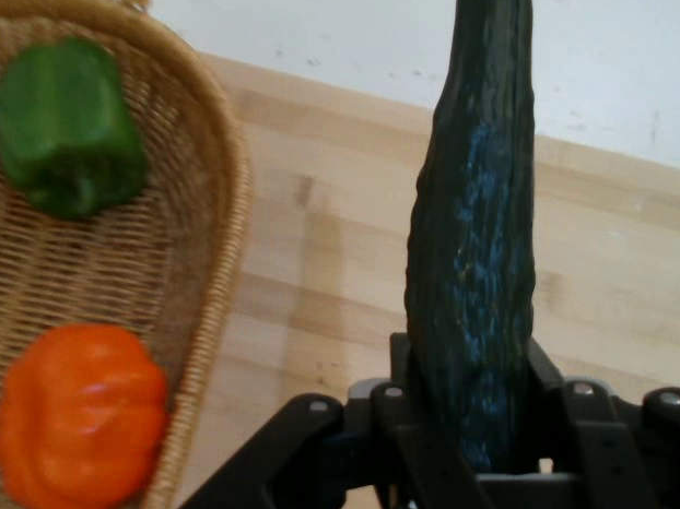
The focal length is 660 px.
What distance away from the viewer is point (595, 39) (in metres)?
0.475

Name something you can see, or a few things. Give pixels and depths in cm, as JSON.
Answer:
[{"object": "cucumber", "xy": [473, 247], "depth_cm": 15.0}, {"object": "board", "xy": [318, 311], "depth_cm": 36.8}, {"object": "orange bell pepper", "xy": [79, 415], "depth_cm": 26.1}]

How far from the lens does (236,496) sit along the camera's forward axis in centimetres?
10.6

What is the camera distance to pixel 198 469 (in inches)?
13.18

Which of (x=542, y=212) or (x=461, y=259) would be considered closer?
(x=461, y=259)

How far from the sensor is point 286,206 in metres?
0.393

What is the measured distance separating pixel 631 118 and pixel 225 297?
314 millimetres

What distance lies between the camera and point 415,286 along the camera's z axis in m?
0.158

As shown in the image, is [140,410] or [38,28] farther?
[38,28]

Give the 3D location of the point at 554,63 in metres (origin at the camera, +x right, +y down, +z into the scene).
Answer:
(0.150, -0.133, 0.465)

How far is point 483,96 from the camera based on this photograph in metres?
0.152

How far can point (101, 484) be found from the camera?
261mm

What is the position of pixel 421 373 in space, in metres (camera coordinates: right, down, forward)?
(0.019, 0.028, 0.154)

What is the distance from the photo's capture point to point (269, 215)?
1.279 feet

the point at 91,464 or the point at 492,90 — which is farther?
the point at 91,464

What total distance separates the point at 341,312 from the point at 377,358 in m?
0.032

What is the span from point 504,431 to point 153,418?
6.79 inches

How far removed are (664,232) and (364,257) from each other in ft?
0.600
